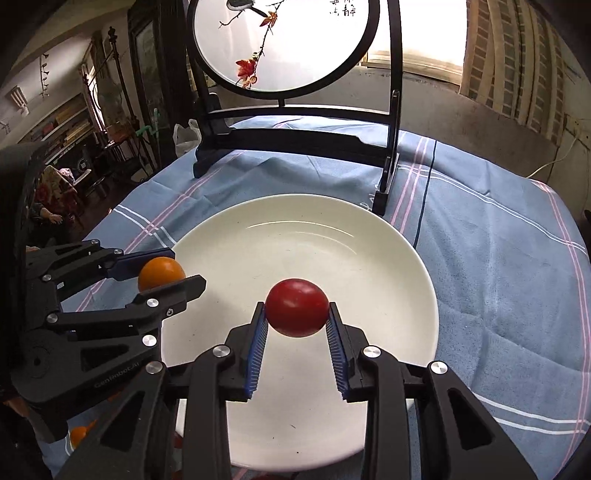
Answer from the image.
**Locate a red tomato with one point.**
(297,307)

